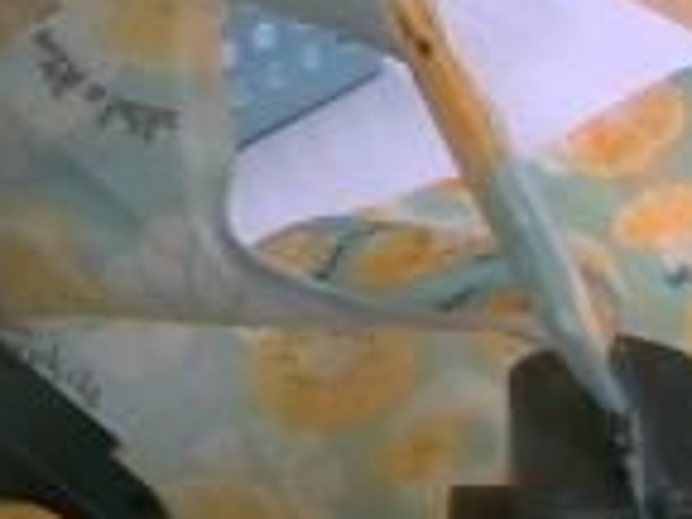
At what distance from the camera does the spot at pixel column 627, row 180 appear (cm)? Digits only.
32.6

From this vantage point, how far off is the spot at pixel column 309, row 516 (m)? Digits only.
0.268

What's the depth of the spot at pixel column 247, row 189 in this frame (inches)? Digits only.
14.7

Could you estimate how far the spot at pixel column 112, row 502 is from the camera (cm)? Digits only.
15.3

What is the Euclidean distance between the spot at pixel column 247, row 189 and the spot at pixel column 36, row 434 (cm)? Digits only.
22.5

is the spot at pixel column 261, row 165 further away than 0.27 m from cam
yes

